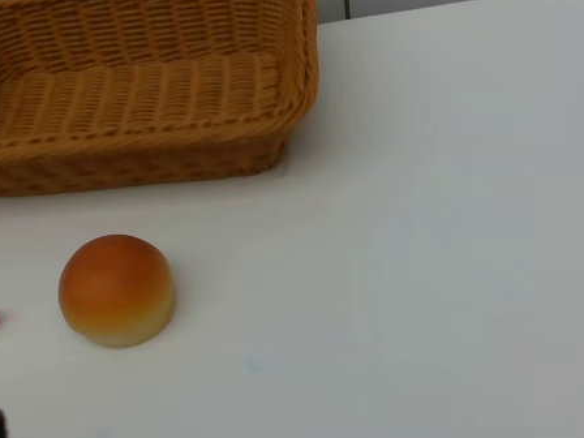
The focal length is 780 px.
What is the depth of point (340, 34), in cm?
64.2
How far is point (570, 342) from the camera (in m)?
0.42
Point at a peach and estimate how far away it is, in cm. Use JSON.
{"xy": [116, 291], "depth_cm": 43.6}
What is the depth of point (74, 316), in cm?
44.1
